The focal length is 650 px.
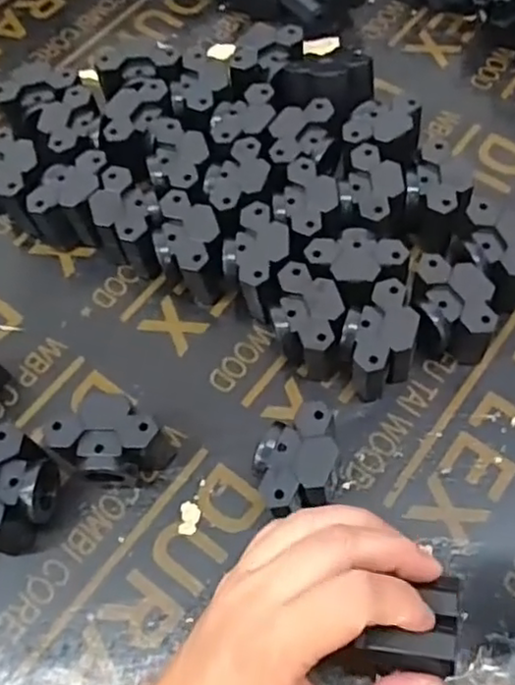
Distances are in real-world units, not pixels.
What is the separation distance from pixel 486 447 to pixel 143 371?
20.5cm

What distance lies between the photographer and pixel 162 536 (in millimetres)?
352

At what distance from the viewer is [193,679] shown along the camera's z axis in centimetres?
25.2

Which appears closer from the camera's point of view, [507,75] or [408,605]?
[408,605]

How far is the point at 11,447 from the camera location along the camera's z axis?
0.342 metres

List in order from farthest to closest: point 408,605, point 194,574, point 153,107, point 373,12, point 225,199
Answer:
point 373,12 → point 153,107 → point 225,199 → point 194,574 → point 408,605

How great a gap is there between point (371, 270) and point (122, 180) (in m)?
0.167

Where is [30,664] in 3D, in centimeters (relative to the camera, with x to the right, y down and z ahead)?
(-11.2, 16.1, 32.9)

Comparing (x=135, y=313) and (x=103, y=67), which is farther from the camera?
(x=103, y=67)

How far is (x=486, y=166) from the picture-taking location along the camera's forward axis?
44.0 cm

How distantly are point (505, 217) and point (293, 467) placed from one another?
19.3 centimetres

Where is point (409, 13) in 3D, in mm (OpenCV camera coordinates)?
(122, -263, 524)

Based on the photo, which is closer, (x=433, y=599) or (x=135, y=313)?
(x=433, y=599)

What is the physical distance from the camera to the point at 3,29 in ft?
1.824

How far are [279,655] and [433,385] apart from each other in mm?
192

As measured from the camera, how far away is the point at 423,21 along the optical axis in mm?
517

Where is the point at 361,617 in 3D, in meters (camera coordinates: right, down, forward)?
(0.038, 0.101, 0.233)

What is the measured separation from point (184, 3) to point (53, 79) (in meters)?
0.156

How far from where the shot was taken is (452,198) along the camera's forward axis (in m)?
0.381

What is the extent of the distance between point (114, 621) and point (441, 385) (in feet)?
0.719

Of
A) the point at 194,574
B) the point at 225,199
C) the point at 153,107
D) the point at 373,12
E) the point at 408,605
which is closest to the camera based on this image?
the point at 408,605

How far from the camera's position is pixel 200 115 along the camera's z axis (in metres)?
0.439

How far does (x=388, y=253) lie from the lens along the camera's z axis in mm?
372
